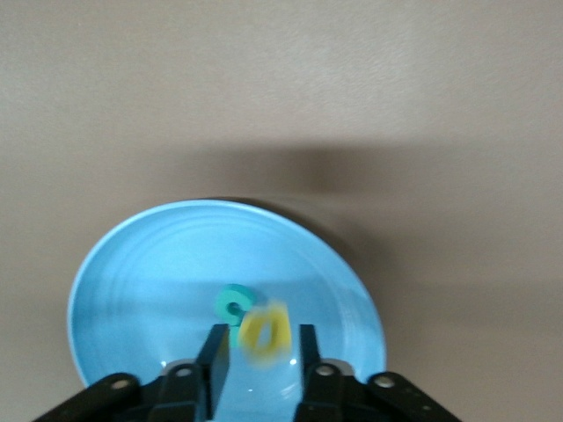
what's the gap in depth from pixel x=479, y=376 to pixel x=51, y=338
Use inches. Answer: Pixel x=51, y=338 is farther by 1.3 in.
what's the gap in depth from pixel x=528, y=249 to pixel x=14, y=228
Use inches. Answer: Pixel x=14, y=228 is farther by 1.5 in.
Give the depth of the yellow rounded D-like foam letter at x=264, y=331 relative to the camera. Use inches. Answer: About 8.5 in.
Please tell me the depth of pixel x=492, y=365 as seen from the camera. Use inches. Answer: 8.5 in.
